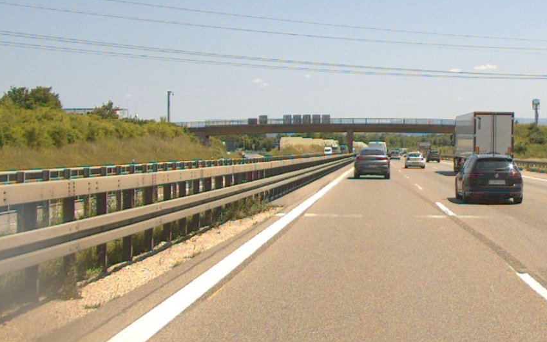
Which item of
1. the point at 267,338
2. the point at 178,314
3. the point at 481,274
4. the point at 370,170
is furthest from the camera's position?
the point at 370,170

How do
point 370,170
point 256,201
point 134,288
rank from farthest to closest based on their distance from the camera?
point 370,170, point 256,201, point 134,288

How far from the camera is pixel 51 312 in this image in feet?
33.6

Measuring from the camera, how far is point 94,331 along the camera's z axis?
352 inches

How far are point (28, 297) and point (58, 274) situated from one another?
1.88 m

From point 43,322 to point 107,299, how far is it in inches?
55.9

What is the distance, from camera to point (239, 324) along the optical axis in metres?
9.21

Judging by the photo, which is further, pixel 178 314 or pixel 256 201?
pixel 256 201

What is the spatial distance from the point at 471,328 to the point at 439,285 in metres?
2.70

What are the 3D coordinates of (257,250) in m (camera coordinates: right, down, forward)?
(-0.23, 1.14, 15.85)

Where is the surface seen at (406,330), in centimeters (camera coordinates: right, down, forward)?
(112, 129, 873)

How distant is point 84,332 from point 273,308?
6.53 ft

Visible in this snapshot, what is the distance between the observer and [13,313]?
33.7 feet

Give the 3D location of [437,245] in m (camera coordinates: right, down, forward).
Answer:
(2.62, 1.14, 16.53)

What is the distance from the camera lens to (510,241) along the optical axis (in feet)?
56.2

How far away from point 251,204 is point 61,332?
16.3 meters

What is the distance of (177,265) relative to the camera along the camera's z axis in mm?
14069

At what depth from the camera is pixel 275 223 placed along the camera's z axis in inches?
853

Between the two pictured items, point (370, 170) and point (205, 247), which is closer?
point (205, 247)

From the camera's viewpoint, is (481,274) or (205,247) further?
(205,247)

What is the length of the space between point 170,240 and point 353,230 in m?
3.63

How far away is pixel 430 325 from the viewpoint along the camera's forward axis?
8944mm

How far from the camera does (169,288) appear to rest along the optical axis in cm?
1160
